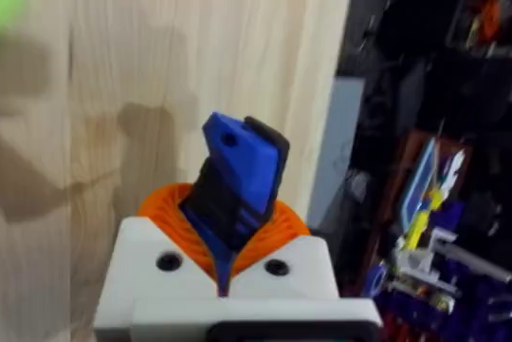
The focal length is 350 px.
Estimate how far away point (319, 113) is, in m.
0.411
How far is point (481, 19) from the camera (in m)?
2.365
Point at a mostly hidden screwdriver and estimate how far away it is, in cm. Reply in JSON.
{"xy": [237, 185], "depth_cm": 16.2}
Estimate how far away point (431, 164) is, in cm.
123.8
